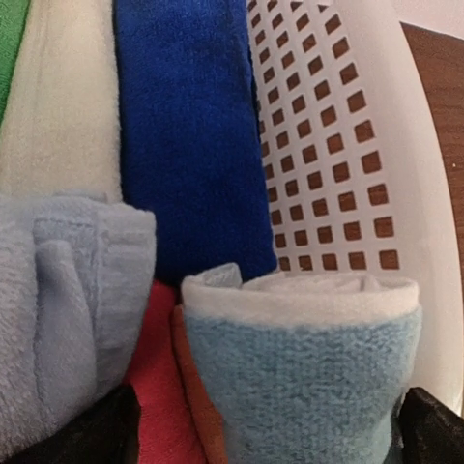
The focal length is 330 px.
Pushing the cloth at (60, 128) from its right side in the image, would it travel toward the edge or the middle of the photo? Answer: the edge
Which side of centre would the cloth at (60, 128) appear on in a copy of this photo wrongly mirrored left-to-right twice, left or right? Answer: left
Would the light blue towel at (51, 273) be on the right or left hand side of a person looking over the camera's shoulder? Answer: left
